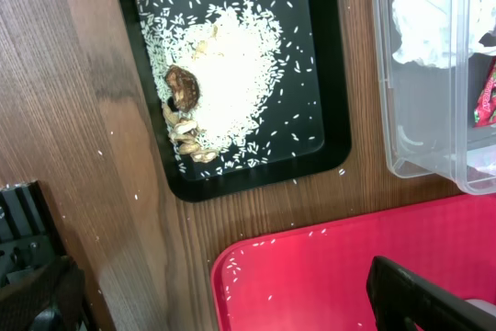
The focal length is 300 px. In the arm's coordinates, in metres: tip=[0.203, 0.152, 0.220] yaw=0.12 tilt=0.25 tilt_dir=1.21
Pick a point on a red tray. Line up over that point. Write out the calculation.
Red tray: at (289, 276)
Going straight down, the gripper lands at: (199, 147)
Error right in the image: about 0.114 m
Error up in the image: about -0.169 m
Image right, in the arm's axes = (cos(yaw), sin(yaw)) = (cos(0.12), sin(0.12)) = (0.993, 0.120)
Image up, in the arm's axes = (-sin(yaw), cos(yaw)) = (-0.120, 0.993)
Move = error right * image right + error up * image up = 0.114 * (0.993, 0.120) + (-0.169) * (-0.120, 0.993) = (0.133, -0.154) m
Target = tip + move = (0.203, 0.152) + (0.133, -0.154) = (0.336, -0.002) m
Length of the move = sqrt(0.133^2 + (-0.154)^2) = 0.203 m
Lined up before moving (within 0.02 m)? 0.203 >= 0.02, so no
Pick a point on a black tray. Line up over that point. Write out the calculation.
Black tray: at (321, 153)
Going straight down, the gripper lands at: (199, 147)
Error right in the image: about 0.139 m
Error up in the image: about -0.008 m
Image right, in the arm's axes = (cos(yaw), sin(yaw)) = (cos(0.12), sin(0.12)) = (0.993, 0.120)
Image up, in the arm's axes = (-sin(yaw), cos(yaw)) = (-0.120, 0.993)
Move = error right * image right + error up * image up = 0.139 * (0.993, 0.120) + (-0.008) * (-0.120, 0.993) = (0.139, 0.009) m
Target = tip + move = (0.203, 0.152) + (0.139, 0.009) = (0.342, 0.161) m
Length of the move = sqrt(0.139^2 + 0.009^2) = 0.139 m
Lined up before moving (within 0.02 m)? 0.139 >= 0.02, so no
